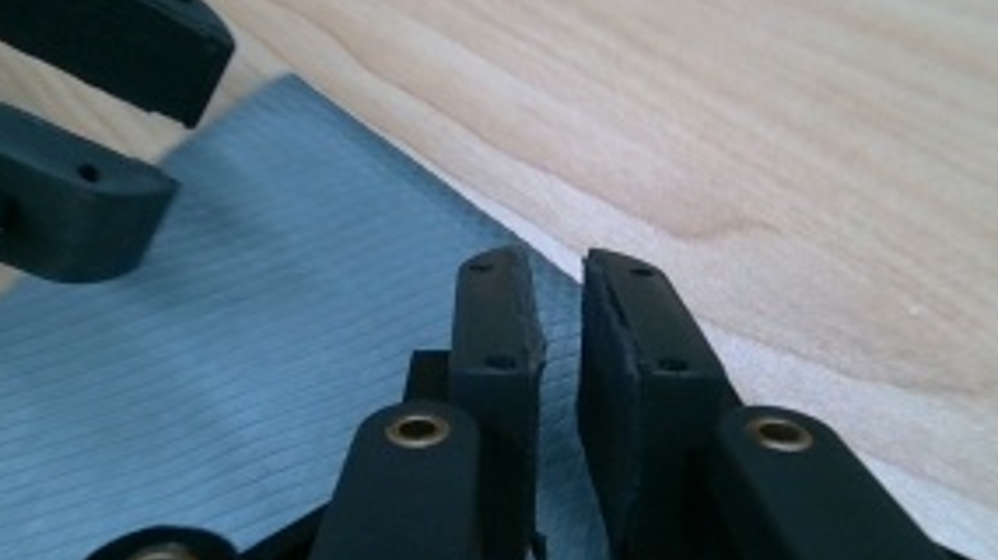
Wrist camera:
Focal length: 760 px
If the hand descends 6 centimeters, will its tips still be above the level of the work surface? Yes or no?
no
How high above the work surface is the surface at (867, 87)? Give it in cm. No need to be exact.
0
